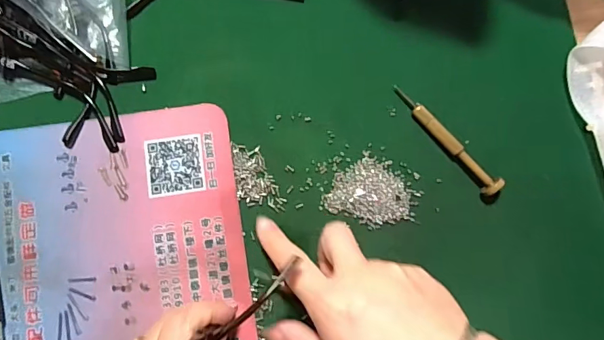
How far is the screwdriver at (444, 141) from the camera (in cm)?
29.8
